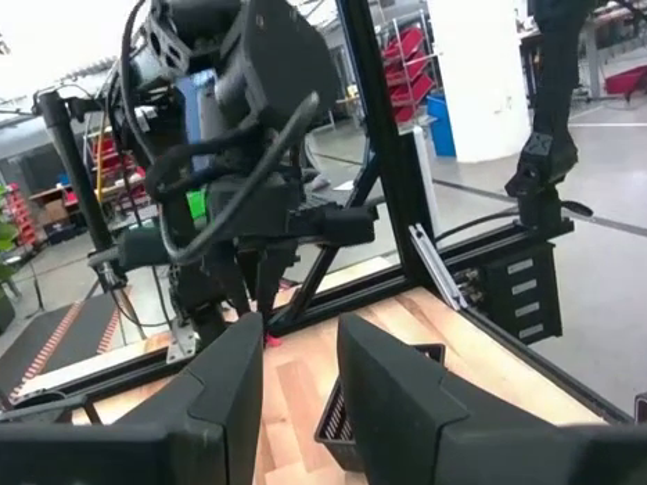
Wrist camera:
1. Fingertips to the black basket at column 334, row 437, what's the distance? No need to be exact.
0.39 m.
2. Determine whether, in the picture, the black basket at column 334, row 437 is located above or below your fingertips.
Below.
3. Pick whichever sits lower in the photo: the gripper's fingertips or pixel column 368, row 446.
Pixel column 368, row 446.
